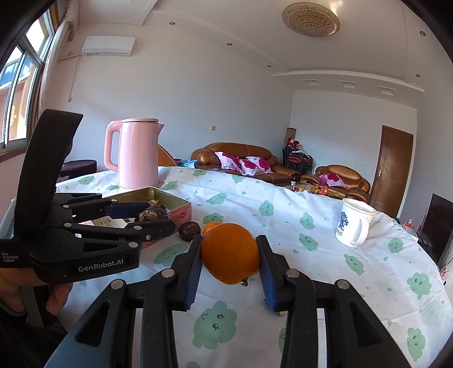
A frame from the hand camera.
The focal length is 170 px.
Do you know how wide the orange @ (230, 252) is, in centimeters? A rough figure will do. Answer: 3 cm
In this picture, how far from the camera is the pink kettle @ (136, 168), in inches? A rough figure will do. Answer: 18 in
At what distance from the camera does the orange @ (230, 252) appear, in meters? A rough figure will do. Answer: 0.09 m
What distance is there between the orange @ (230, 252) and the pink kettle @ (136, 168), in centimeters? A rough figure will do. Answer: 47 cm
